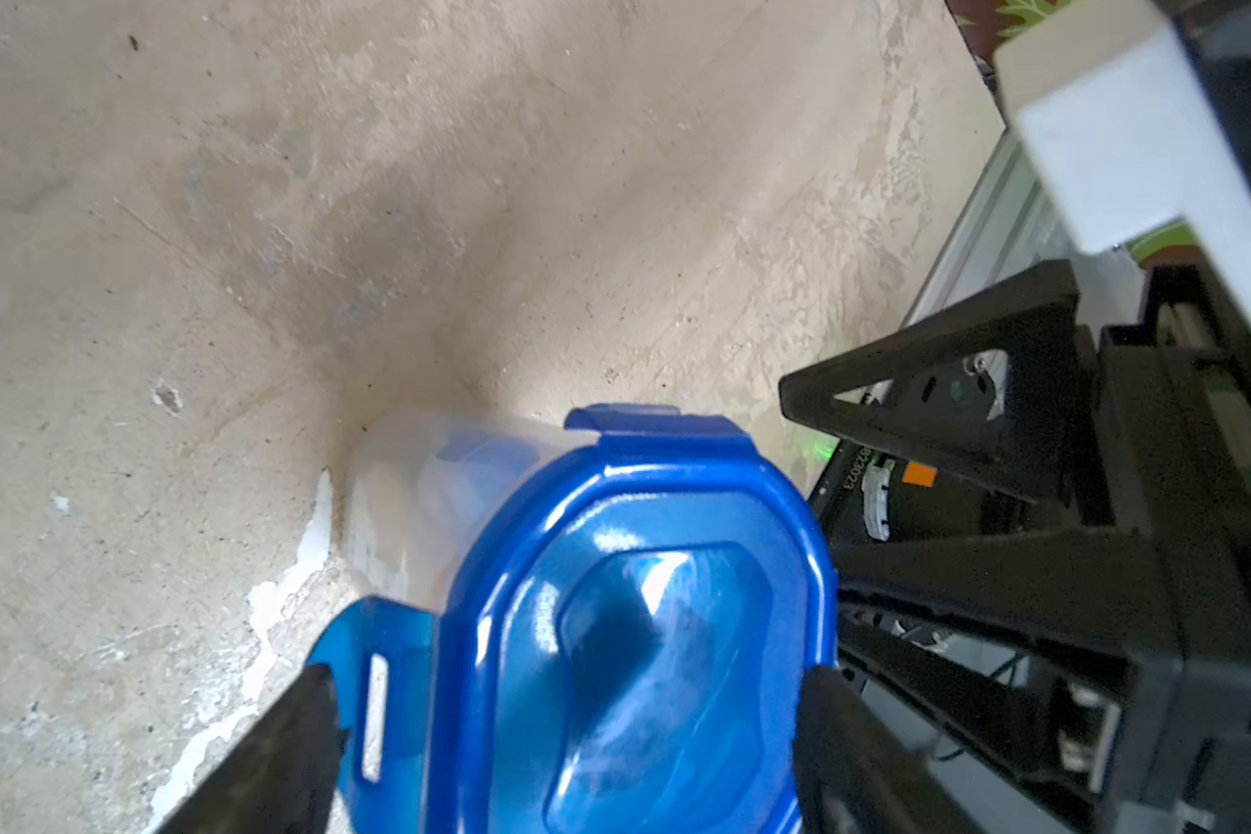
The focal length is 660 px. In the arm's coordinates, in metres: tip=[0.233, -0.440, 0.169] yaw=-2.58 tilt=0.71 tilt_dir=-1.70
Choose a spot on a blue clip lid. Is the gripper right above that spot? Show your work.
Blue clip lid: at (589, 786)
Spot straight below the gripper: (541, 681)
Error right in the image ≈ 0.009 m
Error up in the image ≈ -0.018 m
Image right, in the arm's axes = (cos(yaw), sin(yaw)) = (cos(-2.58), sin(-2.58)) = (-0.846, -0.533)
Image up, in the arm's axes = (-sin(yaw), cos(yaw)) = (0.533, -0.846)
Move = error right × image right + error up × image up = 0.009 × (-0.846, -0.533) + (-0.018) × (0.533, -0.846) = (-0.017, 0.010) m
Target = tip + move = (0.233, -0.440) + (-0.017, 0.010) = (0.216, -0.430) m
Length of the move = √((-0.017)² + 0.010²) = 0.01972 m
Lined up (within 0.02 m)? 0.01972 < 0.02, so yes
